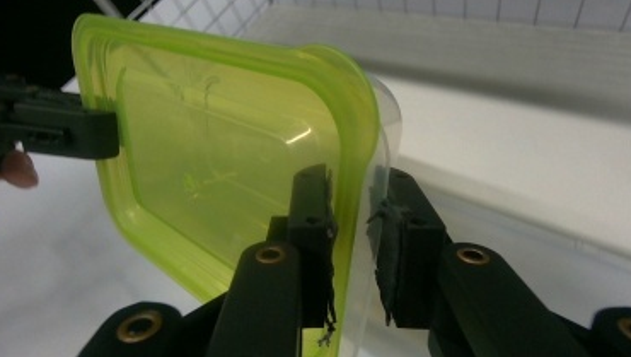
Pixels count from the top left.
Nearer to camera: the container at (208, 139), or the point at (471, 159)?
[a] the point at (471, 159)
[b] the container at (208, 139)
-> [b]
checking depth order, the point at (379, 245) or the point at (423, 99) nearer the camera?
[a] the point at (379, 245)
[b] the point at (423, 99)
-> [a]
how far the container at (208, 139) from the point at (423, 99)
[a] 9.4 cm
[b] 16.4 cm
-> [b]
